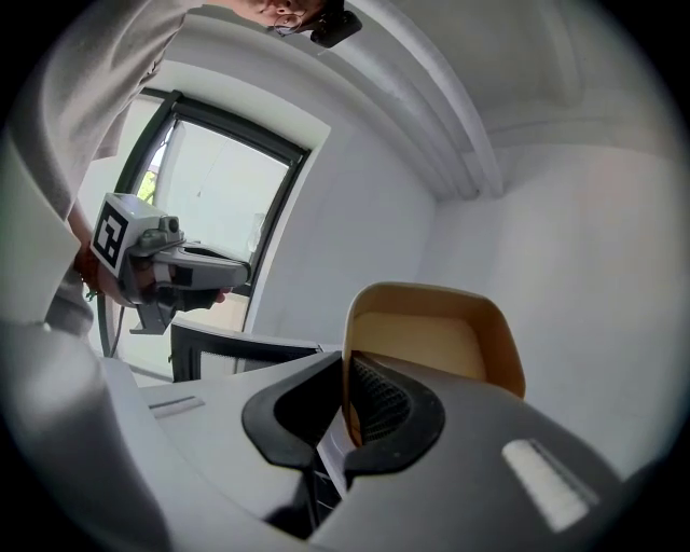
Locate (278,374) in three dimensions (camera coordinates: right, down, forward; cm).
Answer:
(-3.4, 5.0, 7.2)

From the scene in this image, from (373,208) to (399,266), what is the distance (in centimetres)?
41.7

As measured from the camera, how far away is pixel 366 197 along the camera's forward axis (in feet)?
2.562

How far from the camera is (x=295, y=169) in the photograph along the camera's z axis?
0.802 metres

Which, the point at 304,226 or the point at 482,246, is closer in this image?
the point at 304,226

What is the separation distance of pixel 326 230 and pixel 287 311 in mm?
401

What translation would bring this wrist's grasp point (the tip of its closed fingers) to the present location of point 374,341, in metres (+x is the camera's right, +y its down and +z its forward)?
(0.031, 0.003, 0.025)

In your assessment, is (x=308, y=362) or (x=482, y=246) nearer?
(x=308, y=362)

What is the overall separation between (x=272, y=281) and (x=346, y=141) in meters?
0.722

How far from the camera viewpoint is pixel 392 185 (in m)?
0.857

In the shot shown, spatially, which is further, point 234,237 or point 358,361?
point 234,237

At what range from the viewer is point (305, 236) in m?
0.667

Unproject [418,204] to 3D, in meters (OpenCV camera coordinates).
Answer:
(0.496, -0.487, 1.012)

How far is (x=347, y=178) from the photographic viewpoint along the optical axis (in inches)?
27.64

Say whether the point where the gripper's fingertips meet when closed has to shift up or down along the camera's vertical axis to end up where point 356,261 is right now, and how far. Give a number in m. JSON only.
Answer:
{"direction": "up", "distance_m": 0.126}

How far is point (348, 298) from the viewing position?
0.869 m

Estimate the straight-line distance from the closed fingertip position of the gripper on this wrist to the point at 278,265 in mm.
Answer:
598

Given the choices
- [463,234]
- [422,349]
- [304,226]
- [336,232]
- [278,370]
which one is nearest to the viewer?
[278,370]

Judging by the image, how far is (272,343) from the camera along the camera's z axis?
0.332 metres

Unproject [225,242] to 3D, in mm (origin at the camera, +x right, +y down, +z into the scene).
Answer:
(-778, -218, 910)

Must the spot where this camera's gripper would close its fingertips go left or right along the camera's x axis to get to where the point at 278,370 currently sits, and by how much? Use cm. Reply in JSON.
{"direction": "left", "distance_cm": 2.9}

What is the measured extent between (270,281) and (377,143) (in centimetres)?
88.8

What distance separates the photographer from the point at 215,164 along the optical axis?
2.283 ft

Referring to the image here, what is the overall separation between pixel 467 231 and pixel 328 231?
0.885 metres

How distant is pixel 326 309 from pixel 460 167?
109.6 cm

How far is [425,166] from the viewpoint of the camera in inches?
33.67

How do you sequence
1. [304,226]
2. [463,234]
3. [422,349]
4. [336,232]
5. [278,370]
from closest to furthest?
[278,370] < [422,349] < [304,226] < [336,232] < [463,234]
